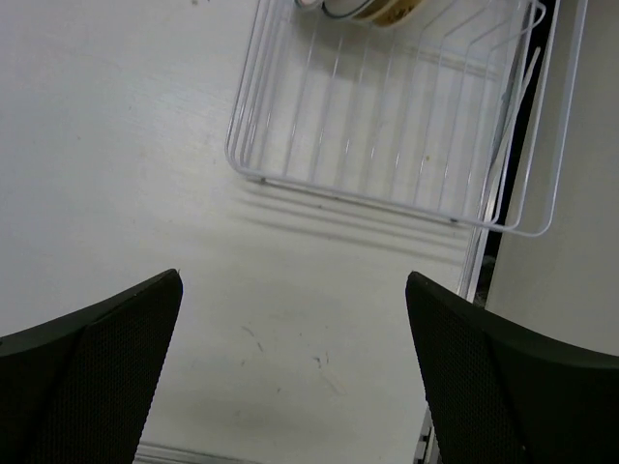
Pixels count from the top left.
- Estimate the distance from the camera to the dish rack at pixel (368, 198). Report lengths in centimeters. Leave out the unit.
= 44.6
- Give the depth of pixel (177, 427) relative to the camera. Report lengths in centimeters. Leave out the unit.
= 41.2
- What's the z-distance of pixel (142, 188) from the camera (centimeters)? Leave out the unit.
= 40.9
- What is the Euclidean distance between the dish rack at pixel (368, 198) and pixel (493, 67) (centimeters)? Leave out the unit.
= 23.8
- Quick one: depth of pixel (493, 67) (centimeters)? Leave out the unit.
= 47.4
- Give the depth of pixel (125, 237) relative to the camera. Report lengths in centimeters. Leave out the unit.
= 40.6
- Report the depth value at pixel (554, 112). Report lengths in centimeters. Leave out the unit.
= 45.4
